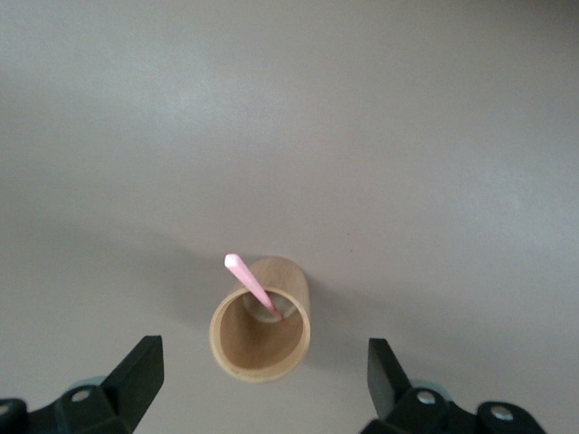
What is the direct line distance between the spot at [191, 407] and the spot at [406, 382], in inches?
I get 15.2 in.
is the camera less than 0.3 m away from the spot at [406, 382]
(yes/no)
Yes.
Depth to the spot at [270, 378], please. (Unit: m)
Close to 0.272 m.
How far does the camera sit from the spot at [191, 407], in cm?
Roughly 42.1 cm from the viewpoint.
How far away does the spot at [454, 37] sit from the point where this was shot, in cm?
Maybe 37.0 cm.
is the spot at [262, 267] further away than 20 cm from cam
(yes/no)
Yes.
